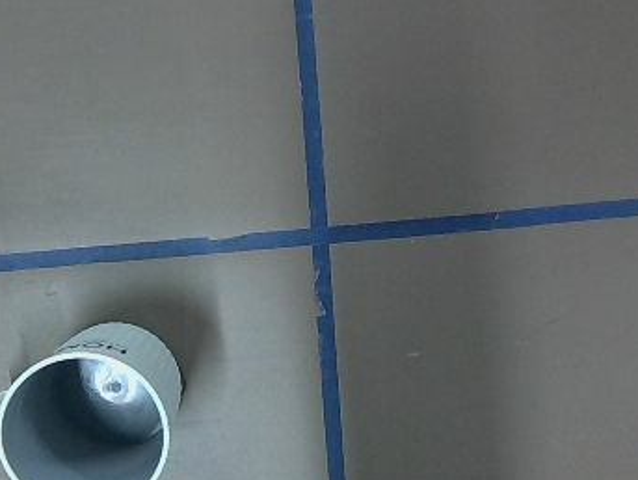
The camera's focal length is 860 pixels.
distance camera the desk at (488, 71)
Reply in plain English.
The camera is 19.2 inches from the desk at (488, 71).

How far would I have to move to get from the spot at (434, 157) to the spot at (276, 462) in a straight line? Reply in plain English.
That's roughly 7.9 inches.

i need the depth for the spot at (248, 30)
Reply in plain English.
Approximately 18.8 inches.

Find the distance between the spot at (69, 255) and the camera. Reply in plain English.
Approximately 19.1 inches.

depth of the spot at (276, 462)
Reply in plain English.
Roughly 19.8 inches from the viewpoint.

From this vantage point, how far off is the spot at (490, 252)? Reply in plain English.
Roughly 19.6 inches from the viewpoint.

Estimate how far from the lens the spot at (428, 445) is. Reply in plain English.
I'd estimate 20.0 inches.

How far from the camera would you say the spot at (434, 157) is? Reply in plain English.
I'd estimate 19.3 inches.

